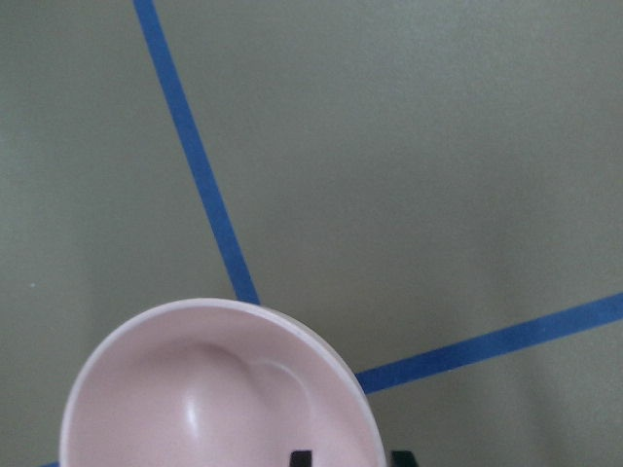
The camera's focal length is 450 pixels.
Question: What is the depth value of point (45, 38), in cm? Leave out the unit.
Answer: 23.4

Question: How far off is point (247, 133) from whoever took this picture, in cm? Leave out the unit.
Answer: 21.0

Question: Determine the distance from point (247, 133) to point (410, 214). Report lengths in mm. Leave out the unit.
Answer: 84

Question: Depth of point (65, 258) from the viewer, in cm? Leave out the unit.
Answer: 22.8

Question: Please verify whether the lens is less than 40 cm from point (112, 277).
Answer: yes

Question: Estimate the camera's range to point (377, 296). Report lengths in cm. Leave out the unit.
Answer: 20.0

